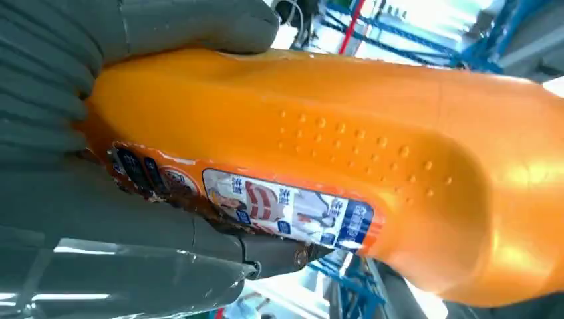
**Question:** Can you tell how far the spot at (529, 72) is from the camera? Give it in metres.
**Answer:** Approx. 3.526 m

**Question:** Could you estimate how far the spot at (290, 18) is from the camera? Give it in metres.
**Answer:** Approx. 0.877 m

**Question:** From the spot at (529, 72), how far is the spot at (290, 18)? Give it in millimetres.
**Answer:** Approx. 4087 mm

